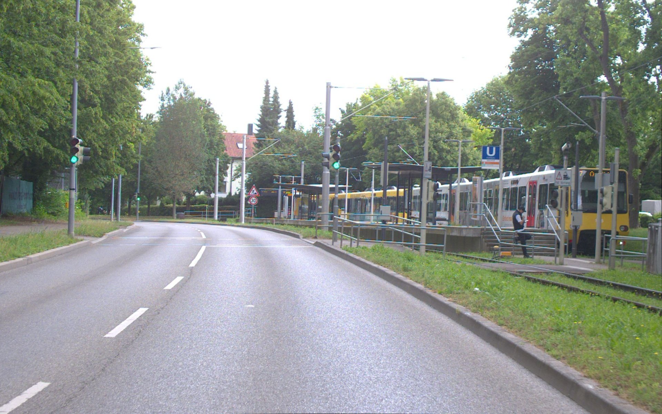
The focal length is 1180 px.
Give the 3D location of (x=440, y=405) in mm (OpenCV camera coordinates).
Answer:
(799, 1441, 8466)

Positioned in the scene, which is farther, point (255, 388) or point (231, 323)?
point (231, 323)

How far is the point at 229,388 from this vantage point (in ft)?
30.1

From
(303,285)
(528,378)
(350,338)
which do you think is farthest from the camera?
(303,285)

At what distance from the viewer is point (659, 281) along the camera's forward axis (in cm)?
2743

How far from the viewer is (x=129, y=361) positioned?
10.7 meters

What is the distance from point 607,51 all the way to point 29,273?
47.1 metres

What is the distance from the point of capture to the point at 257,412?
8240 millimetres

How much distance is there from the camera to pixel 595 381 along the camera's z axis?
28.8 ft

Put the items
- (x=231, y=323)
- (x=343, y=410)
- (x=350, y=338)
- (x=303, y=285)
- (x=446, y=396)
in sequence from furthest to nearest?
(x=303, y=285) → (x=231, y=323) → (x=350, y=338) → (x=446, y=396) → (x=343, y=410)

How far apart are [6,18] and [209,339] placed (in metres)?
19.1

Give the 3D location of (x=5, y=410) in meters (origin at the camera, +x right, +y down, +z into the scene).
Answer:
(-2.23, 1.42, 8.13)

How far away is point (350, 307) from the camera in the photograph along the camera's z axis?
1552 centimetres

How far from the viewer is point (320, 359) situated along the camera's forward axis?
425 inches

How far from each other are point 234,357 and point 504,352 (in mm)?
2577

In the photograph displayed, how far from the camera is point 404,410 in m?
8.35

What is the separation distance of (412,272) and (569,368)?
1045cm

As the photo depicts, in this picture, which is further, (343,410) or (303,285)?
(303,285)

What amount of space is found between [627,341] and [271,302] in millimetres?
6681

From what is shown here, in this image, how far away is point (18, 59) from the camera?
30826 mm

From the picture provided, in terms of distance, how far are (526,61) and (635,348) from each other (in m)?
64.7

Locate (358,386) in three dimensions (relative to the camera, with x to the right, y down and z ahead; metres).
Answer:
(0.23, 1.44, 9.32)
